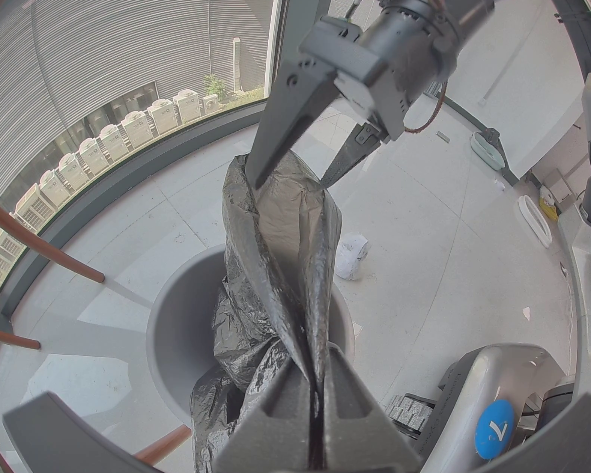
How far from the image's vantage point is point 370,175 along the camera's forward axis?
28.20 inches

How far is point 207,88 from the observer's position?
0.60 metres

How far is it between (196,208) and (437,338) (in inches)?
30.95

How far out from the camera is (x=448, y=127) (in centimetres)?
131.6

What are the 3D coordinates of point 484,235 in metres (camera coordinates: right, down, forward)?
(0.878, -0.012, 0.670)

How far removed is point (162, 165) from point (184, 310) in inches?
23.62

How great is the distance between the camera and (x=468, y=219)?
702 millimetres

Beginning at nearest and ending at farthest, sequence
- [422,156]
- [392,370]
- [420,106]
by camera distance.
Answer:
[392,370]
[422,156]
[420,106]

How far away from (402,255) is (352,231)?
0.574 feet

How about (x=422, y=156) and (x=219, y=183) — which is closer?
(x=219, y=183)

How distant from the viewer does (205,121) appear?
0.68 metres

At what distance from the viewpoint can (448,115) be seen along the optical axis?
62.48 inches

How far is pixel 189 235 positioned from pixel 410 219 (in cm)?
70.9

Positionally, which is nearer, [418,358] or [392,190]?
[418,358]

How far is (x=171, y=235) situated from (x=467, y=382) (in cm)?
72.1

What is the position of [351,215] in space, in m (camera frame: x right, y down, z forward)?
(0.174, -0.066, 0.595)

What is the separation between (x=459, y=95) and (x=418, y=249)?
9.247 ft

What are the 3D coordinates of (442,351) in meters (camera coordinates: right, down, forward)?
(0.412, 0.325, 0.408)

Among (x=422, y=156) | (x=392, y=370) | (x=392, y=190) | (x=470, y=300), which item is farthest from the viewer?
(x=422, y=156)

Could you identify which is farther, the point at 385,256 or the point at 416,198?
the point at 416,198

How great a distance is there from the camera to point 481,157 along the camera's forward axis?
1.16 metres

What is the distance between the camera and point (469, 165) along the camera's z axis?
100.5cm

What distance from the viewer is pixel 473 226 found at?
686mm
